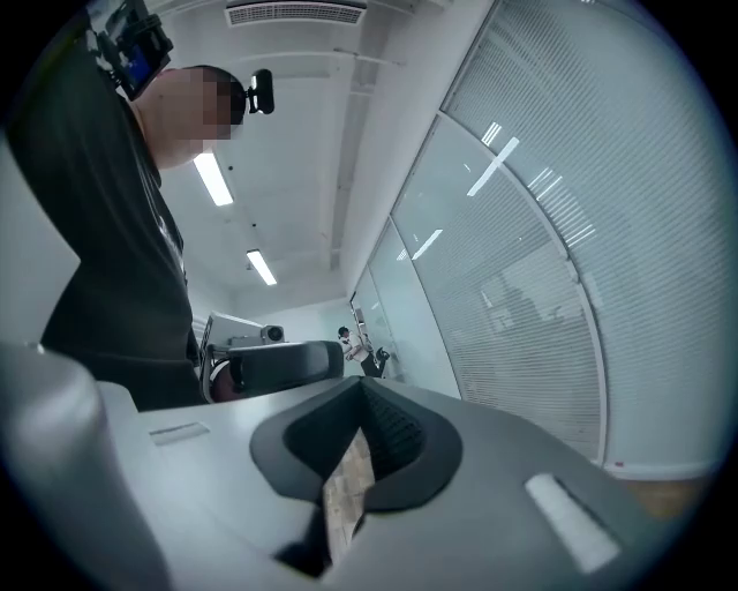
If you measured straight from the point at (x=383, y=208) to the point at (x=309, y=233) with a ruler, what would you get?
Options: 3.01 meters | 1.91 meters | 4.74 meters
1.91 meters
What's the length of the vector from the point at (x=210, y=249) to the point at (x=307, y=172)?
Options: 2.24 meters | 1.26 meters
2.24 meters
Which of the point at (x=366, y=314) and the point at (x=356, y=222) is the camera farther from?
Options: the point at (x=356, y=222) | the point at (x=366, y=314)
the point at (x=366, y=314)
